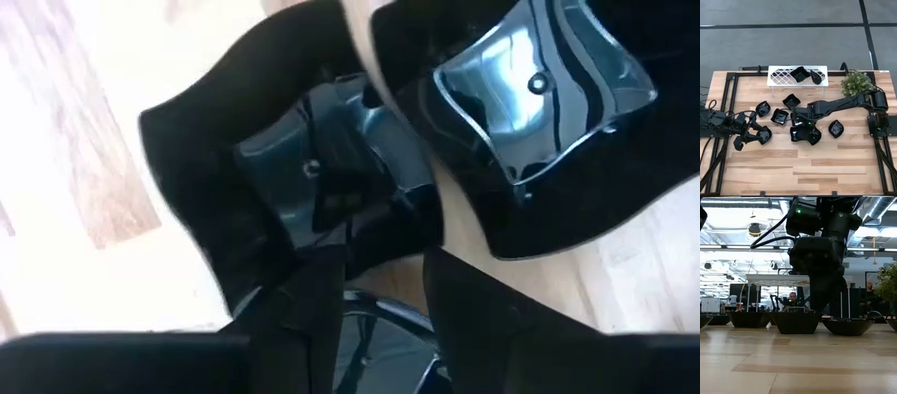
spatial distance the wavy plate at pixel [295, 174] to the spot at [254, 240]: 31 mm
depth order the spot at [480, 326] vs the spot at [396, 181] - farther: The spot at [396, 181]
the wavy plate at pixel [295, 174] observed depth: 140 mm
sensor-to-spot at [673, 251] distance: 124 mm
